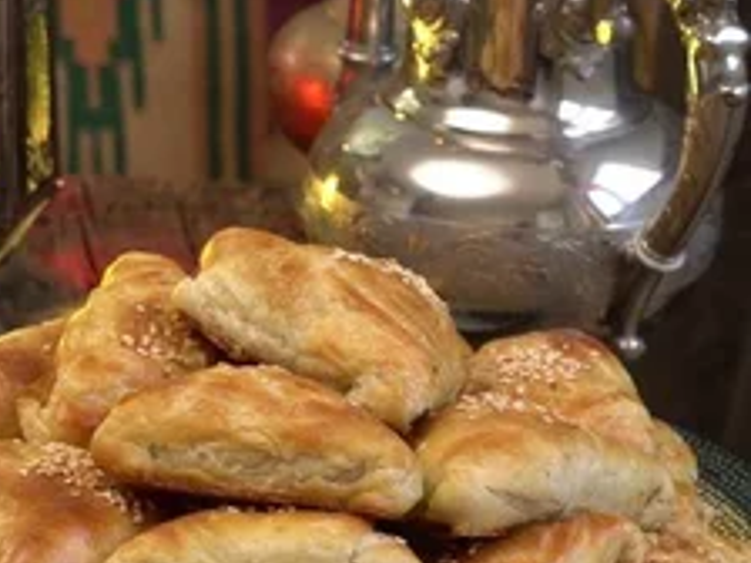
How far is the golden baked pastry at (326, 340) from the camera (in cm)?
129.2
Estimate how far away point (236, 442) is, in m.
1.20
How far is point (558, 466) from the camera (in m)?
1.22
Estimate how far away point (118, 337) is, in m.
1.31
